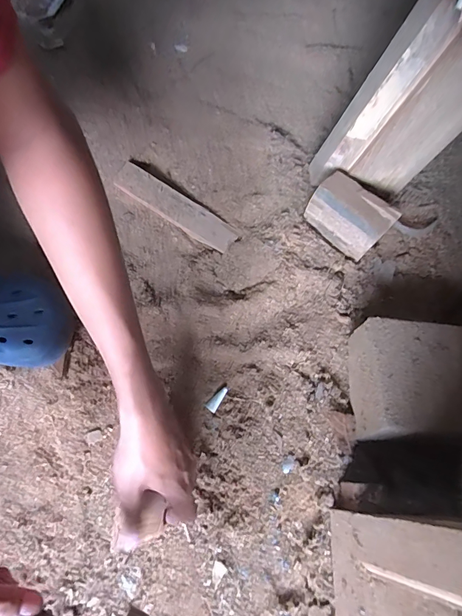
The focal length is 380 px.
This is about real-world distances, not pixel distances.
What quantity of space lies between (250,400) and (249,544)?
0.493ft

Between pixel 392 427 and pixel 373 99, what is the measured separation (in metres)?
0.355

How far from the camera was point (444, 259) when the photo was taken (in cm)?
54.0

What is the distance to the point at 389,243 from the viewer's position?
534mm

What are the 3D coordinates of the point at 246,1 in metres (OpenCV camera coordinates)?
(0.029, -0.607, 0.778)

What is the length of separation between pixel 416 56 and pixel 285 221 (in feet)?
0.727

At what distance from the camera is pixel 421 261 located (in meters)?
0.535

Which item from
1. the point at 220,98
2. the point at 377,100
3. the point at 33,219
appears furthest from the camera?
the point at 220,98

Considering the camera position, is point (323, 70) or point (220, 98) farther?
point (323, 70)

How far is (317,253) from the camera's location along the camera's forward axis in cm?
52.4

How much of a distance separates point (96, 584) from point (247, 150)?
593 millimetres

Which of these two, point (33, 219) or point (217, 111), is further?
point (217, 111)

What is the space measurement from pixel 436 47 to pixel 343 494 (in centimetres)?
44.1

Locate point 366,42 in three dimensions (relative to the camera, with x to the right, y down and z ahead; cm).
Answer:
(25.1, -49.3, 73.8)

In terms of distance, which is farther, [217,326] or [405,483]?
[217,326]

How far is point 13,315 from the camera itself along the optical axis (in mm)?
422

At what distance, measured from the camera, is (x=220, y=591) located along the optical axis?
38.5cm

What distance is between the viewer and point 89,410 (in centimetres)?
44.0

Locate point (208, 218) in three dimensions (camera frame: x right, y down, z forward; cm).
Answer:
(-3.4, -12.8, 55.5)

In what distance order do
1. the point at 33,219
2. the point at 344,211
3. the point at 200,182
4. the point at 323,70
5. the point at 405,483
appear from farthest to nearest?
the point at 323,70
the point at 200,182
the point at 344,211
the point at 405,483
the point at 33,219

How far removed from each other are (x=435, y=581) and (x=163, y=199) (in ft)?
1.674

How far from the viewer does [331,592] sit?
1.213 feet

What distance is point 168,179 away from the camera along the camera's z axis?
1.898 ft
